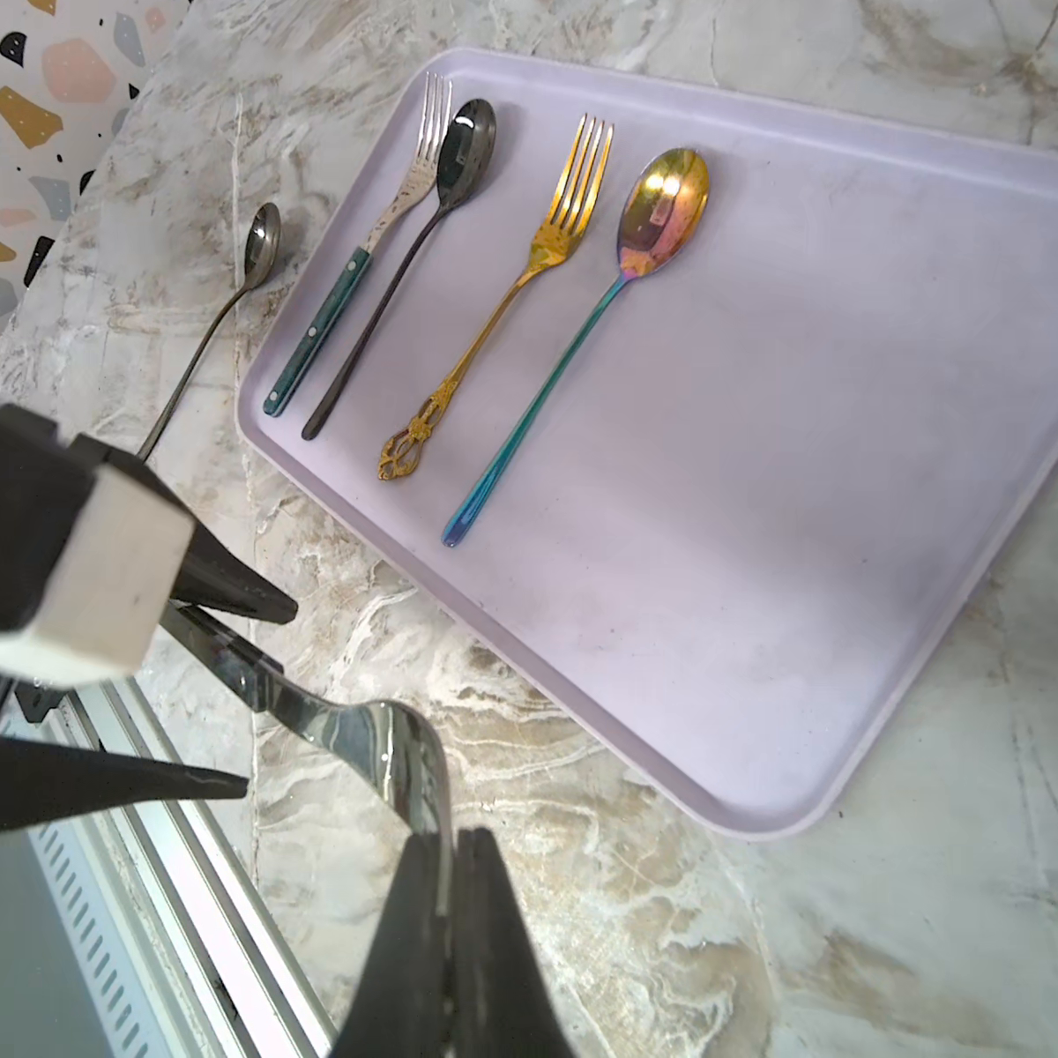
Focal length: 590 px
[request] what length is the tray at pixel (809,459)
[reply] Roughly 39.3 centimetres
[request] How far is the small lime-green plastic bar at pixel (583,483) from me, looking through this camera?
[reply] Not found
